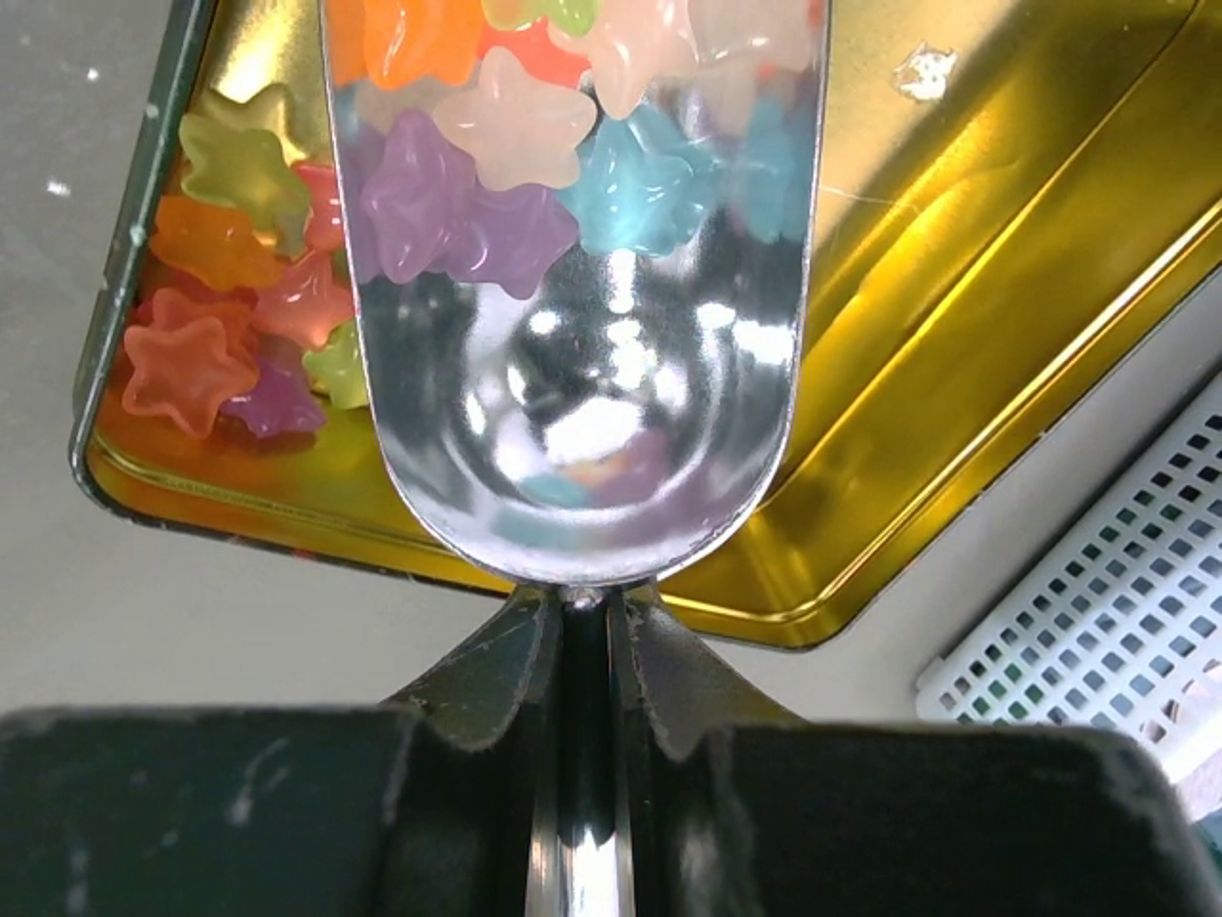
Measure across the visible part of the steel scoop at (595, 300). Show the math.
True size ~ 6.7 cm
Endpoints: (356, 290), (805, 310)
Size in the image = sqrt((805 - 356)**2 + (310 - 290)**2) = 449 px
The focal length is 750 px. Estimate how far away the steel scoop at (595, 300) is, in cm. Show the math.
Depth = focal length * true size / size in the image = 750 * 6.7 / 449 = 11.2 cm
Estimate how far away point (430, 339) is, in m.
0.110
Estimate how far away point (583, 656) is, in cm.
9.4
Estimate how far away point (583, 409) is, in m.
0.111
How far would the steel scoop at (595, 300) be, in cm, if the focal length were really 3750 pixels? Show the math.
Depth = focal length * true size / size in the image = 3750 * 6.7 / 449 = 56.0 cm
